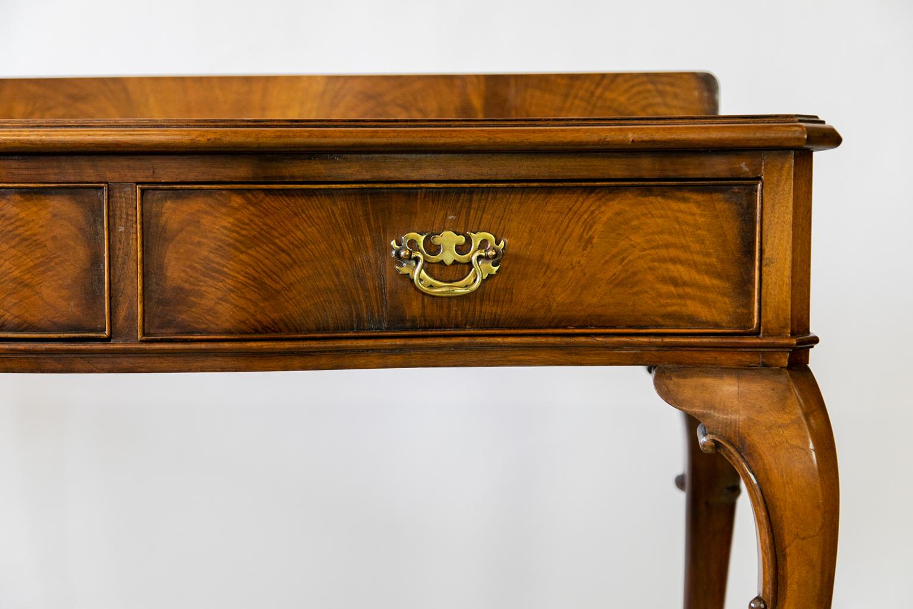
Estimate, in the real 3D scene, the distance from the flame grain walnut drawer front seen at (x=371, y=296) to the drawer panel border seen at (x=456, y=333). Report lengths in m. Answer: 0.077
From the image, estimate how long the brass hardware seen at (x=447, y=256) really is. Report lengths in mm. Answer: 89
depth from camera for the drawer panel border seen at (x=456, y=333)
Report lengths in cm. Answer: 110.8
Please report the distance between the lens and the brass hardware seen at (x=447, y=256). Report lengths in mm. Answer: 1100
